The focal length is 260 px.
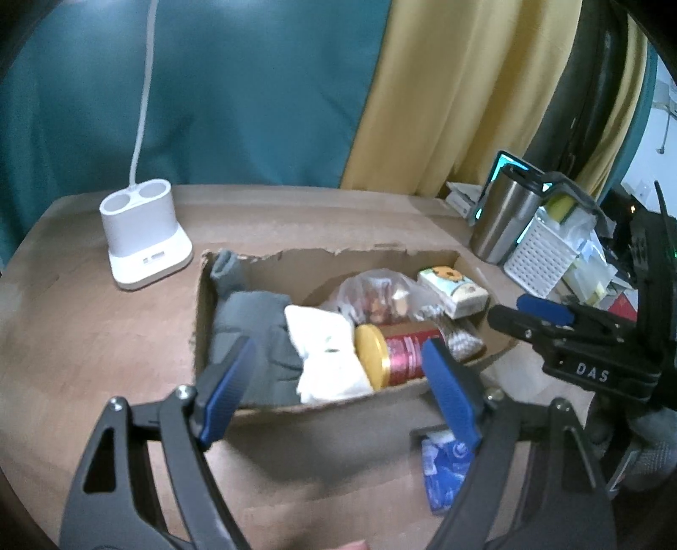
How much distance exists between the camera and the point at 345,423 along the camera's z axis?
0.579 ft

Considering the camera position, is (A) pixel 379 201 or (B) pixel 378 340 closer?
(B) pixel 378 340

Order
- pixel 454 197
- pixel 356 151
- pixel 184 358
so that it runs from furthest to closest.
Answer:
pixel 454 197
pixel 356 151
pixel 184 358

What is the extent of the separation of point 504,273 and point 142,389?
0.511m

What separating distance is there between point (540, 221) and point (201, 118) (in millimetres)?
540

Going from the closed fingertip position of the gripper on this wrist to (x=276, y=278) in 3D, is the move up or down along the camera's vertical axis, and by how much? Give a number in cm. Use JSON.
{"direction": "up", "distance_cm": 3.1}

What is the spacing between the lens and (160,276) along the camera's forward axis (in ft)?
0.744

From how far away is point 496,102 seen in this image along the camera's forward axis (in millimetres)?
395

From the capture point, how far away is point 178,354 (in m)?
0.181

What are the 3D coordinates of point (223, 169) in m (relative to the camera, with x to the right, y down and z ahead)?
(-0.190, -0.174, 0.377)

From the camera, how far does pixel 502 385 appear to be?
22.3cm

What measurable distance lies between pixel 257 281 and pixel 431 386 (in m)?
0.158

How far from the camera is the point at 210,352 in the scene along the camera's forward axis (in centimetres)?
14.9

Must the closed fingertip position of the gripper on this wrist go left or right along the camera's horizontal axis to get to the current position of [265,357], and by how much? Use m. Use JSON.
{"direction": "left", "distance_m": 0.050}

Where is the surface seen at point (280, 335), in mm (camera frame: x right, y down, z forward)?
(-44, 47, 191)

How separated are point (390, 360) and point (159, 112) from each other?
1.431ft

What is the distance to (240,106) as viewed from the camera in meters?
0.302

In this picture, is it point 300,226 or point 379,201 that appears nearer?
point 300,226

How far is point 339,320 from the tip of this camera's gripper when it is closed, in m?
0.068

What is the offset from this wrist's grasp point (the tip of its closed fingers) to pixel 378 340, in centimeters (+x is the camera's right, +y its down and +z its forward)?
(2.7, 1.0, 3.8)

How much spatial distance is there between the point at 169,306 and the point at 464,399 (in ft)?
0.814

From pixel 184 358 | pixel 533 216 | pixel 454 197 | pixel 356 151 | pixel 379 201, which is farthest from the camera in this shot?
pixel 454 197

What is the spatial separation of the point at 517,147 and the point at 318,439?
0.663 metres

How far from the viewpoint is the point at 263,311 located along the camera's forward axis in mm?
183

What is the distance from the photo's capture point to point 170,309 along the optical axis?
0.209 meters

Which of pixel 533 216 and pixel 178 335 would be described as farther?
pixel 533 216

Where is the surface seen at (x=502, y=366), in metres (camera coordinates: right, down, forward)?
(0.192, 0.107, 0.243)
